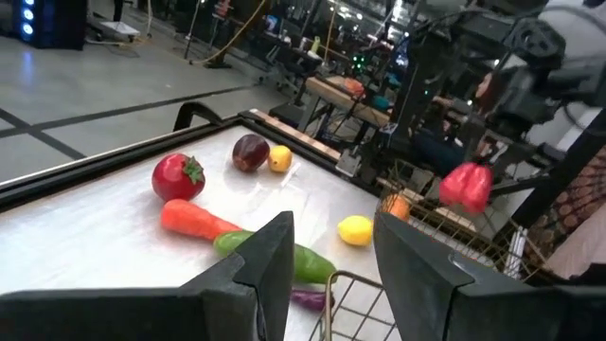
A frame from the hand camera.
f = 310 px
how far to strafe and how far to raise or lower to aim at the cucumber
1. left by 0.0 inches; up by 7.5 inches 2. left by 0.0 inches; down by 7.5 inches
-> 2
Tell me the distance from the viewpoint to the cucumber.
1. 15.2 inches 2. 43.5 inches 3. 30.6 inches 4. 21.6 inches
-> 1
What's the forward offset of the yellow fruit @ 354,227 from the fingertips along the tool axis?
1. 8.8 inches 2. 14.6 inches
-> 2
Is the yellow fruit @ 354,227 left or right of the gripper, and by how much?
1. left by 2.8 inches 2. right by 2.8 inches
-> 2
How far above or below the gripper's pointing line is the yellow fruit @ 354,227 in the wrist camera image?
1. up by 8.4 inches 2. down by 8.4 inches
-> 2
